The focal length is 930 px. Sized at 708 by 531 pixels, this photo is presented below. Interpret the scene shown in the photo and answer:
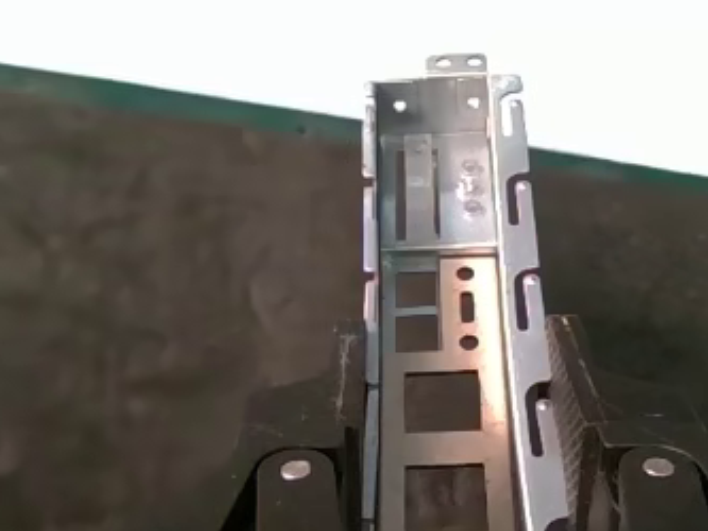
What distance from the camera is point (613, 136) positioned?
1.604 ft

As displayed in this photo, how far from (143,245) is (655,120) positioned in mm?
385

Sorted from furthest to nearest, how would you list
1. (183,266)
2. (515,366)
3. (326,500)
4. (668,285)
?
(668,285) → (183,266) → (515,366) → (326,500)

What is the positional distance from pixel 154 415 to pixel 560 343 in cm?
8.0

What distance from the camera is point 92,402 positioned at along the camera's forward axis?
0.583ft

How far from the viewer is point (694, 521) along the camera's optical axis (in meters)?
0.105

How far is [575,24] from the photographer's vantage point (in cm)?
52.2

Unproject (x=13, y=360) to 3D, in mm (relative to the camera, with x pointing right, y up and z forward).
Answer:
(-64, -18, 177)

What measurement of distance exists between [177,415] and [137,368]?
0.013 m

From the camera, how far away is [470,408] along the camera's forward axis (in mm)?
165

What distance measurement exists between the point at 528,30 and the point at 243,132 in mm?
307

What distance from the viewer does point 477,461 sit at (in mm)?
157

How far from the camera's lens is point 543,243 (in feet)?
0.818

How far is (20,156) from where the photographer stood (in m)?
0.205

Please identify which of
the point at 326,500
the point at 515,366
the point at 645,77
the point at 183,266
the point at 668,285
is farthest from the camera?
the point at 645,77

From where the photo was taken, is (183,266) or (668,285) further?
(668,285)

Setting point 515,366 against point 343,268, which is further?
point 343,268

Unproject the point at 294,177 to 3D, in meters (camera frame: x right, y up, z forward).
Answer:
(-0.014, 0.021, 0.230)

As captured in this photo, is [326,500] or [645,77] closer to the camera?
[326,500]

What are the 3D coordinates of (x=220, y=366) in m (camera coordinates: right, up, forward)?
(-0.027, -0.021, 0.192)

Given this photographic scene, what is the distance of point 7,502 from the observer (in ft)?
0.529

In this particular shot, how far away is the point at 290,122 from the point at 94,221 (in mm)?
63

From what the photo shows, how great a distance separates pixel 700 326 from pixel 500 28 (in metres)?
0.275
